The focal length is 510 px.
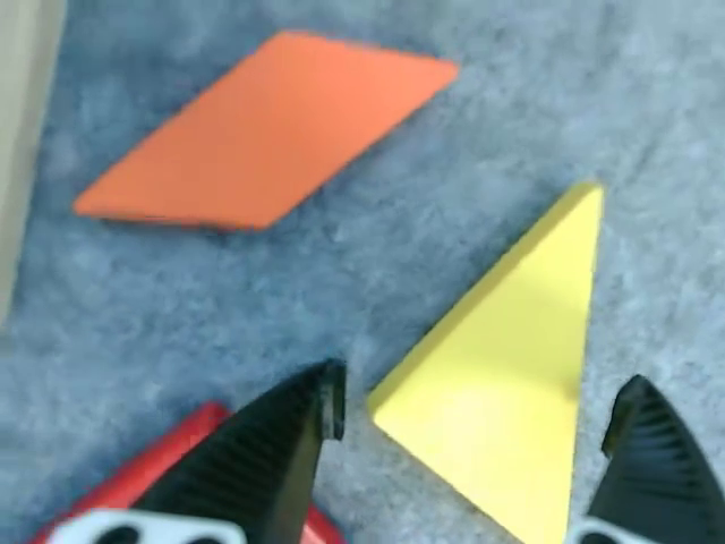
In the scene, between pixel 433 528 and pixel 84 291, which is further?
pixel 433 528

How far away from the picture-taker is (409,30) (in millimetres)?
103

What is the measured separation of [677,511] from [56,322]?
117 millimetres

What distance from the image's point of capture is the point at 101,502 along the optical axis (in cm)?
10.6

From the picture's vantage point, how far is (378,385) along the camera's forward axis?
0.117 metres

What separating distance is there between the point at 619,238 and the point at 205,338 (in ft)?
0.318

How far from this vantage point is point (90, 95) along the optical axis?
96 mm

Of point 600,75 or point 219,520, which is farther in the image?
point 600,75

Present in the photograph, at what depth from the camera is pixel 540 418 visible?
118mm

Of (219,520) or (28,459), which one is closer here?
(219,520)

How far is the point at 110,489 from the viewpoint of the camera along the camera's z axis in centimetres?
10.7

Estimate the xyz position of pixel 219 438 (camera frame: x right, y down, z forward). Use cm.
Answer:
(-2.8, 2.9, 9.1)

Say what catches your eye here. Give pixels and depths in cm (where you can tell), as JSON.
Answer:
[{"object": "red triangle", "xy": [171, 453]}, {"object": "yellow triangle", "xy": [517, 374], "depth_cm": 11.5}, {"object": "orange parallelogram", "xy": [266, 130], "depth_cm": 9.6}]

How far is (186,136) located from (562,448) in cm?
10.6

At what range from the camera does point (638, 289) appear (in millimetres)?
125

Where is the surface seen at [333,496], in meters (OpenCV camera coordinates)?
(-0.010, 0.054, 0.123)

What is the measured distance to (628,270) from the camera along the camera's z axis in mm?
123

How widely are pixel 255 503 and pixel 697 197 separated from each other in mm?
117
